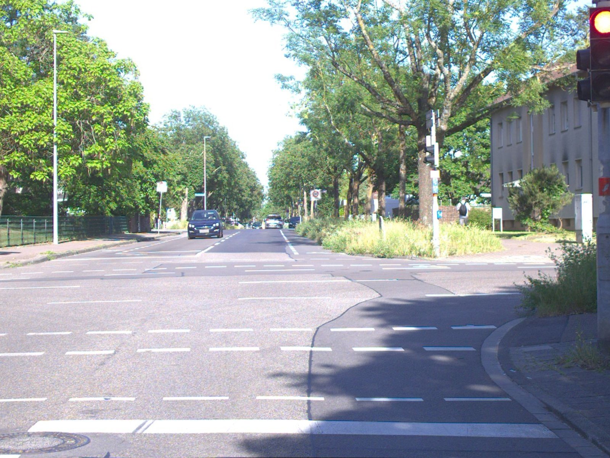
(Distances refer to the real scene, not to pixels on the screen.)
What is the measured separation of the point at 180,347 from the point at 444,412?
15.3ft

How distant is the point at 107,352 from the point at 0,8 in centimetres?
4861

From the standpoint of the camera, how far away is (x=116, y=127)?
179ft

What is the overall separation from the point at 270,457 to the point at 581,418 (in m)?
2.44

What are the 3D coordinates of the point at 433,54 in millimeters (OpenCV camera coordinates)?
(3976, -5392, 40568)

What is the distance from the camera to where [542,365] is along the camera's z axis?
1193 cm

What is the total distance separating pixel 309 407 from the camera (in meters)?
9.68

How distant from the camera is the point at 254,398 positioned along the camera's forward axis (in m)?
10.0

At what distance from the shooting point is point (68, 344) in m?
14.2

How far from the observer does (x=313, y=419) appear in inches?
360

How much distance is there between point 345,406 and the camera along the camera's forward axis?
968cm

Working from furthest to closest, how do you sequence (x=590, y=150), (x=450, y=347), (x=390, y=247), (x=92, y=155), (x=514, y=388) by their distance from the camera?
(x=590, y=150)
(x=92, y=155)
(x=390, y=247)
(x=450, y=347)
(x=514, y=388)

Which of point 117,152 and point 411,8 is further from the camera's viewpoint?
point 117,152

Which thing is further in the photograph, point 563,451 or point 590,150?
point 590,150

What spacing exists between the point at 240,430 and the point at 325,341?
5339 mm

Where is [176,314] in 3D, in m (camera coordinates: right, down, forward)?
(-1.74, 1.15, 17.62)

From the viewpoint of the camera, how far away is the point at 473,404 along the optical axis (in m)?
9.86

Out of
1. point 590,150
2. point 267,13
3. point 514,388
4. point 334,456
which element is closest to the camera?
point 334,456

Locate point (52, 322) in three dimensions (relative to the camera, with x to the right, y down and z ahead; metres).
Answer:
(-3.25, 1.19, 16.74)

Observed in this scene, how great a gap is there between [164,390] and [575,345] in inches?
186

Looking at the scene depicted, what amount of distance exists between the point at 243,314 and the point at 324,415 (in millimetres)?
7913

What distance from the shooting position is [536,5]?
36853 millimetres

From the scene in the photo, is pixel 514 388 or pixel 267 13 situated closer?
pixel 514 388
